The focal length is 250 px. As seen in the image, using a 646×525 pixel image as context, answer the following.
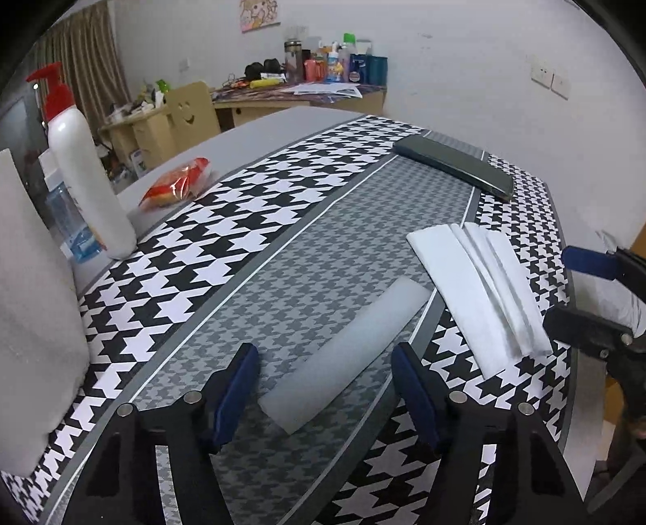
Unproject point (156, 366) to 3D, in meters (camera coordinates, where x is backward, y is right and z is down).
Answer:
(-0.112, -0.097, 0.058)

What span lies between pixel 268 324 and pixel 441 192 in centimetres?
20.8

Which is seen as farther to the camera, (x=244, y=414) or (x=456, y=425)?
(x=244, y=414)

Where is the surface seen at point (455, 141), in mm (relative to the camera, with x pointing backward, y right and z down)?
(-362, 231, -218)

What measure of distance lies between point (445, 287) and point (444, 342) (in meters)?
0.04

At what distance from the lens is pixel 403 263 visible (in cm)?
16.3

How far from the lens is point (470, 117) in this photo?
0.77m

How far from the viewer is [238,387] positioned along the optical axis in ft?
0.28

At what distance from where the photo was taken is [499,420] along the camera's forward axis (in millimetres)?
55

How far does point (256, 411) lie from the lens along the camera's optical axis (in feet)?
0.33

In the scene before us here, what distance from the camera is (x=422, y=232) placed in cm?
17.3

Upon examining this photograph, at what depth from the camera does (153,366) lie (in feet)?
0.37

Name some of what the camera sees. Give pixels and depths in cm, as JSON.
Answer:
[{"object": "grey-white foam strip", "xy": [343, 357], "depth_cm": 11.6}]

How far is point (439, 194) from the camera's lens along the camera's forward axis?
227 mm

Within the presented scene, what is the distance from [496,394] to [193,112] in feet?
3.74

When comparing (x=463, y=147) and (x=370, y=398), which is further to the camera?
(x=463, y=147)

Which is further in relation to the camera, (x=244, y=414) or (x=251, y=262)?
(x=251, y=262)

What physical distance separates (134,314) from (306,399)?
131mm
